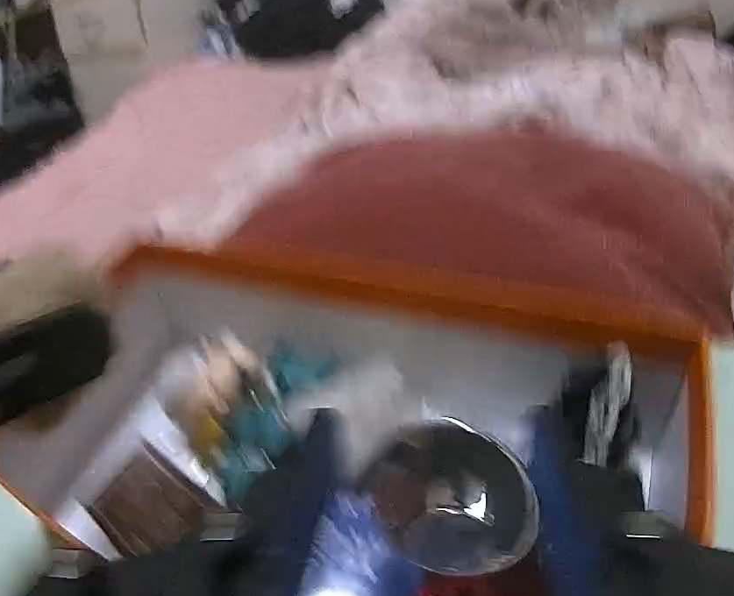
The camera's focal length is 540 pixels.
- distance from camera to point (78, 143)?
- About 98.3 centimeters.
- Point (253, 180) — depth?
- About 64.9 centimeters.
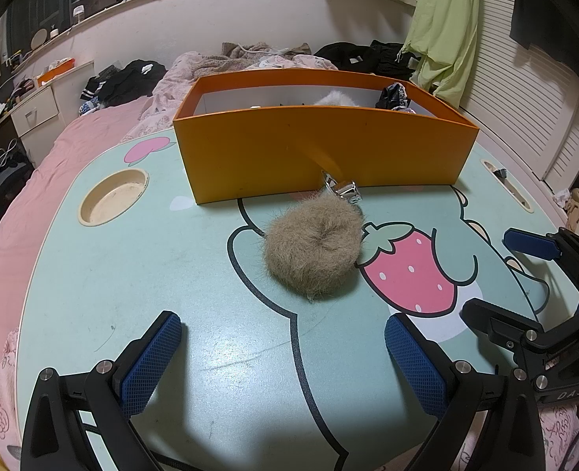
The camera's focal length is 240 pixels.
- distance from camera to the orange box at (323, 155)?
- About 16.0 centimeters.
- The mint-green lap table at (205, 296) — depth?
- About 12.4 centimeters.
